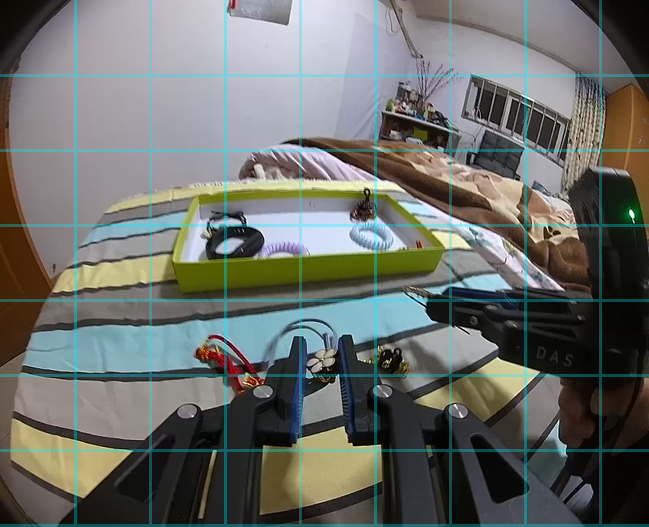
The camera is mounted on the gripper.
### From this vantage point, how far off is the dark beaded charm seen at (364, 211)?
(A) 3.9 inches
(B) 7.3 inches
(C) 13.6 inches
(C) 13.6 inches

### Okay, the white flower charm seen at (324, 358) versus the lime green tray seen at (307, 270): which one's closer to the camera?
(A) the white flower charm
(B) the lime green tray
(A) the white flower charm

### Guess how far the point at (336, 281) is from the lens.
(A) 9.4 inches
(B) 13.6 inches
(A) 9.4 inches

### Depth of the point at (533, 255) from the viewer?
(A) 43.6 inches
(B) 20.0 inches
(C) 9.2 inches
(B) 20.0 inches

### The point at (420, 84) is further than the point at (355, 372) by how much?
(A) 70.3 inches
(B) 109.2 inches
(A) 70.3 inches

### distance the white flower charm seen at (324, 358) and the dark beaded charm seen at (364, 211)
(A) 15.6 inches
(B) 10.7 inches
(B) 10.7 inches

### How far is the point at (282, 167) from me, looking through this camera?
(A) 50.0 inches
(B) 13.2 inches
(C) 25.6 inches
(C) 25.6 inches

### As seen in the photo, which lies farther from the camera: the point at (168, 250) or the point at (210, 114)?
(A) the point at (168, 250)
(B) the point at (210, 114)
(B) the point at (210, 114)

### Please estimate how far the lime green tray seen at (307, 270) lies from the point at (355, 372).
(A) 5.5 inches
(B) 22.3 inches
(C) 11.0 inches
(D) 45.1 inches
(A) 5.5 inches

